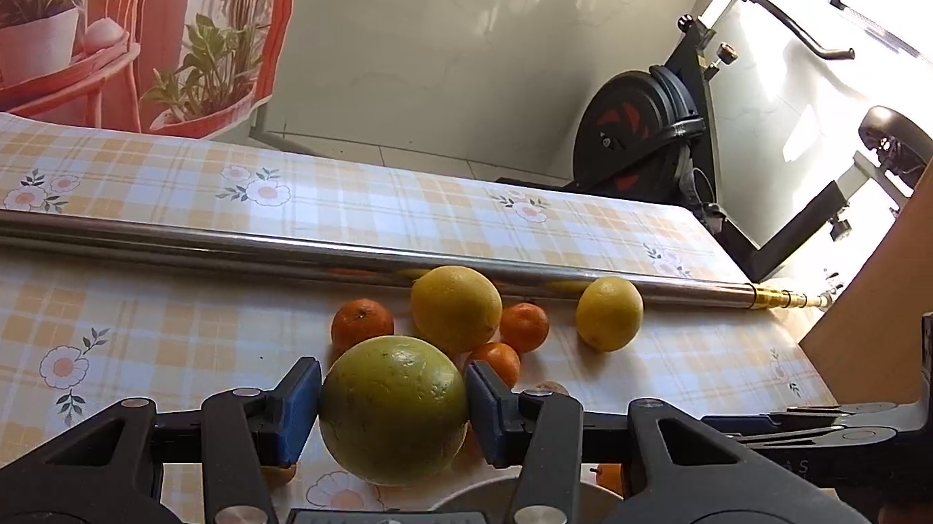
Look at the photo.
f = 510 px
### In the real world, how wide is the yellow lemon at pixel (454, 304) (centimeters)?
5.7 centimeters

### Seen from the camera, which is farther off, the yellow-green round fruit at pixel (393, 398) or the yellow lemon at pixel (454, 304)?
the yellow lemon

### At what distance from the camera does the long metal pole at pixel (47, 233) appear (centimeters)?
29.2 centimeters

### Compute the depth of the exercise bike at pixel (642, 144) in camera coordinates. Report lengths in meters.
1.188 meters

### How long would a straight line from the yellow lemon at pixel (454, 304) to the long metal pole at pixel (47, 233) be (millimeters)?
280 millimeters

